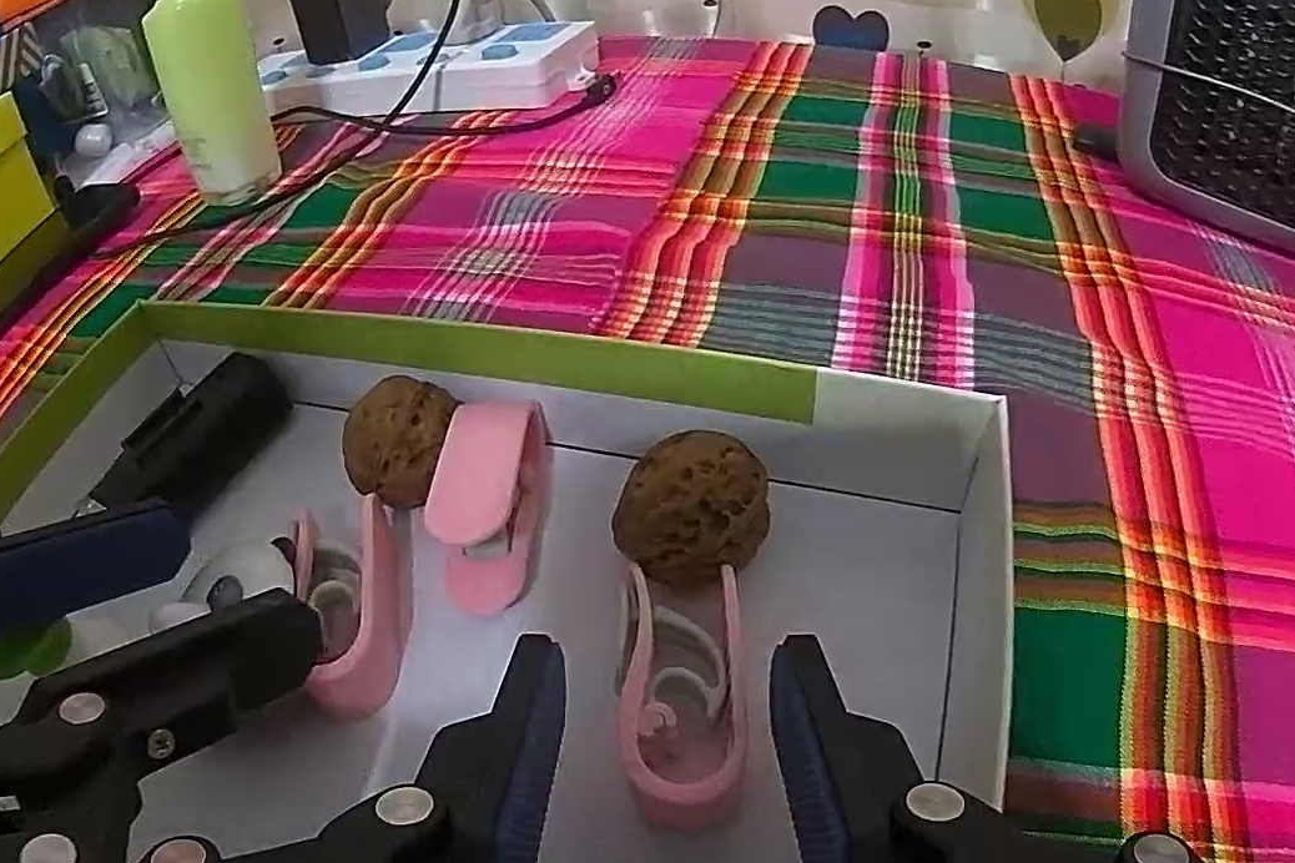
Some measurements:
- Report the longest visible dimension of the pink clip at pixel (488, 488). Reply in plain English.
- 4.5 cm end to end.
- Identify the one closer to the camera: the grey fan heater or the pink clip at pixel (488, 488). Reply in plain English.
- The pink clip, it seems.
